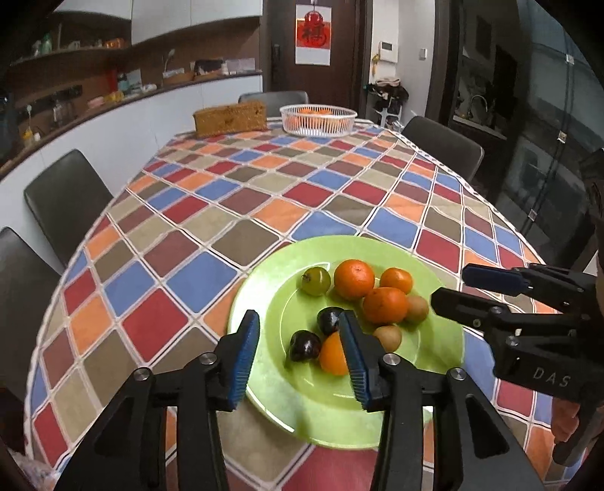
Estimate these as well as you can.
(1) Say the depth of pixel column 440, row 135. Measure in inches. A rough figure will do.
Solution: Maybe 22 inches.
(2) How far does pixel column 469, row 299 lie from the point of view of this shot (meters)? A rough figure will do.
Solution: About 0.11 meters from the camera.
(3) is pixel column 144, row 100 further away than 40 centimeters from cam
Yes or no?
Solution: yes
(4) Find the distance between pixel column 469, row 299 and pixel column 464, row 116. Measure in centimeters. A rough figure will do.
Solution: Close to 295 centimeters.
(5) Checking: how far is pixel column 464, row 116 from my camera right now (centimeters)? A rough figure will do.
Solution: 179 centimeters or so.
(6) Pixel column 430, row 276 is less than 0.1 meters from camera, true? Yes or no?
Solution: no
